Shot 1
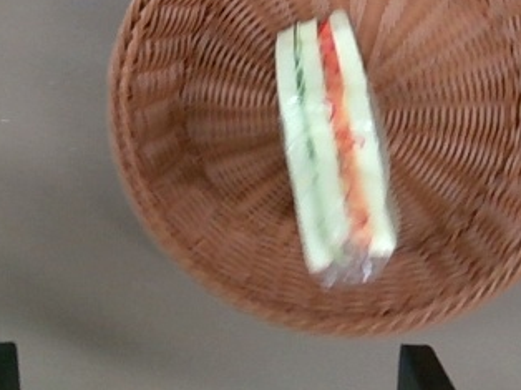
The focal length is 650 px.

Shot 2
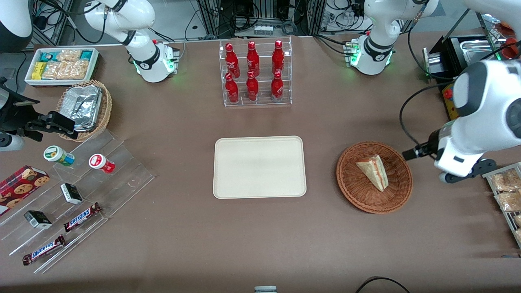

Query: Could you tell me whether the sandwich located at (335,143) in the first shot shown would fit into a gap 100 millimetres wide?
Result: Yes.
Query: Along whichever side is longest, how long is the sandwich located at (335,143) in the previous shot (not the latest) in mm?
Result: 159
